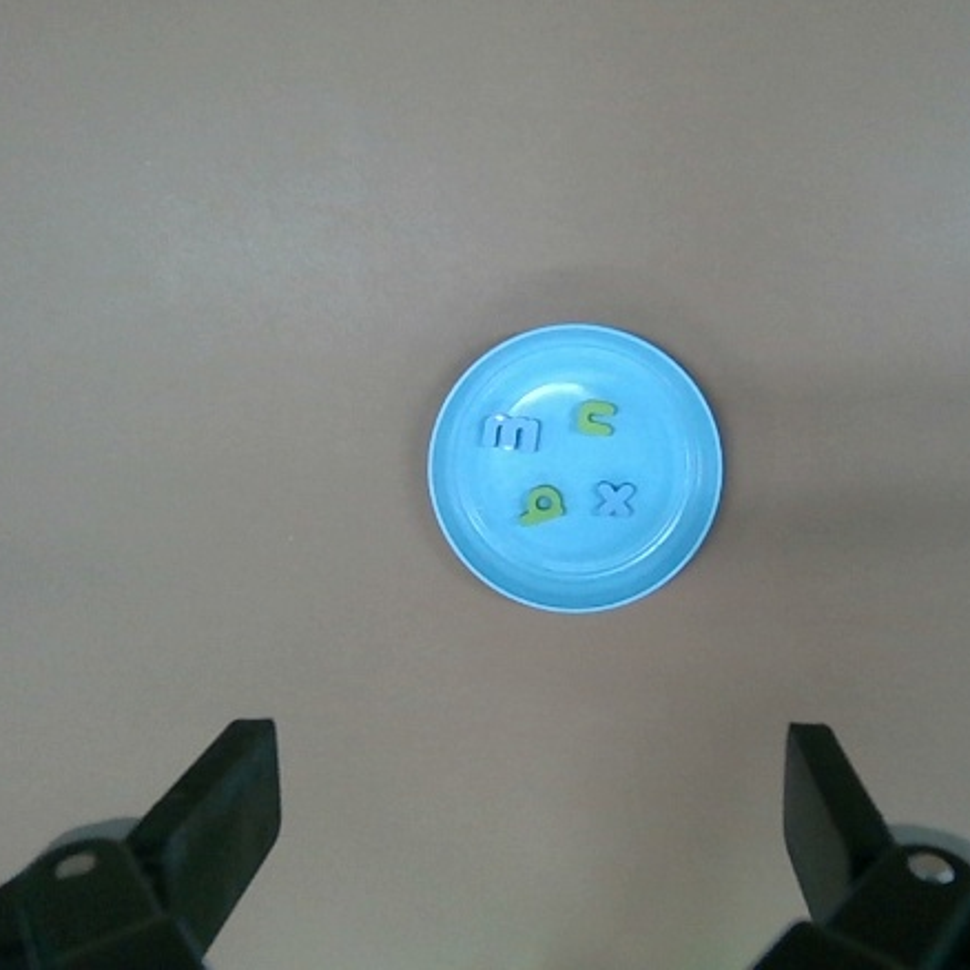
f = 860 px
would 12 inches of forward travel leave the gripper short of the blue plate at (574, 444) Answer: yep
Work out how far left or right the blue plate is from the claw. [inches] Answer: 0.1 right
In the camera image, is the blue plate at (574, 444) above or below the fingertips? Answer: above
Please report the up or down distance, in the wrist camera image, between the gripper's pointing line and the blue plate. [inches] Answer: 1.0 up
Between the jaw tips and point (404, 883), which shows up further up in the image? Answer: the jaw tips
